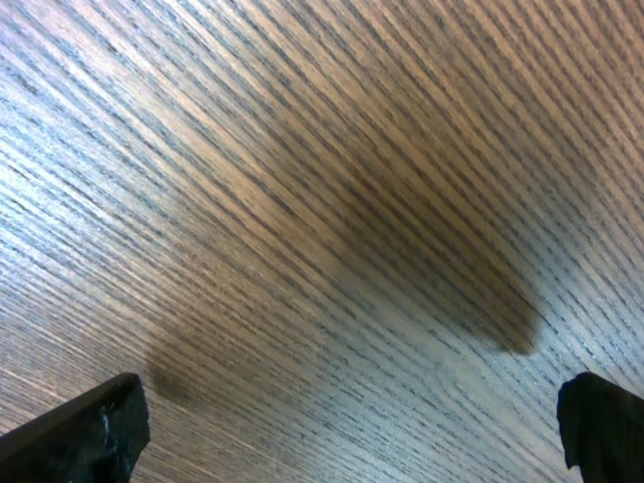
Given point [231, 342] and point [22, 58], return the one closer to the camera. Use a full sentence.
Comparing point [231, 342] and point [22, 58], the smaller distance from the camera belongs to point [22, 58].
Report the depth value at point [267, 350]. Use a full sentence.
The camera depth at point [267, 350] is 4.0 inches.
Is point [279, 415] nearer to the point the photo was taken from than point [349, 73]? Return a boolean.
False
